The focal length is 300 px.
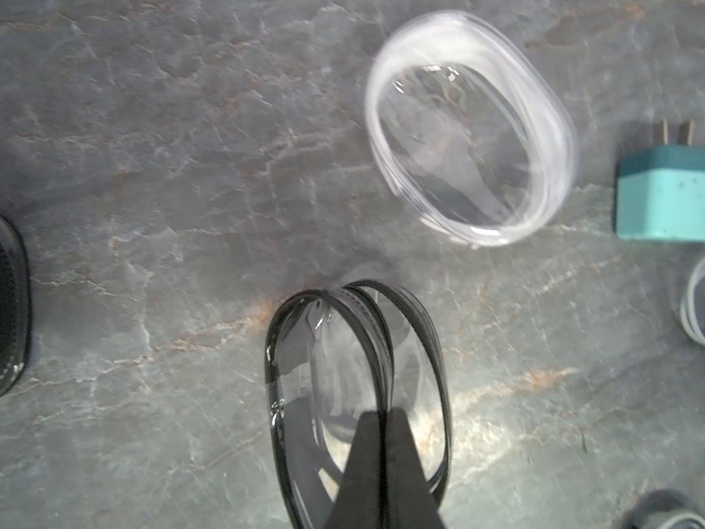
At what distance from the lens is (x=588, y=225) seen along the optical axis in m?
0.17

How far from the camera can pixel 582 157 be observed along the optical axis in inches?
6.45

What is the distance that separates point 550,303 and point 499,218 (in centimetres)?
5.7

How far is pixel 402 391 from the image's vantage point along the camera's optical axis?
0.554 feet

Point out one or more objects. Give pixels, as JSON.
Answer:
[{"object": "clear white-zippered case", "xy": [469, 133]}]

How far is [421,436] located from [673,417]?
6.20 inches

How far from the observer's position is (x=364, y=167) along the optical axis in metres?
0.17

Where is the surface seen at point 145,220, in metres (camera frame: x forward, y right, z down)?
(0.169, -0.111, -0.022)

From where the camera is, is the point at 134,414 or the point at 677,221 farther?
the point at 134,414

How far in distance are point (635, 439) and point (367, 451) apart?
0.670 ft

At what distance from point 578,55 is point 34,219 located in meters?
0.31

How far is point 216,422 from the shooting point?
0.17 metres

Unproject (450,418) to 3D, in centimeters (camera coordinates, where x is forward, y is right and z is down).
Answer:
(16.7, 5.7, 8.2)

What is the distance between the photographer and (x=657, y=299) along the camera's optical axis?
6.56 inches

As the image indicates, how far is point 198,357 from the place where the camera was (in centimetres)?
17.1

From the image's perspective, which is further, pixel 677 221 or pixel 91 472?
pixel 91 472

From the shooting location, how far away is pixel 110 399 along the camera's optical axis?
17.3cm
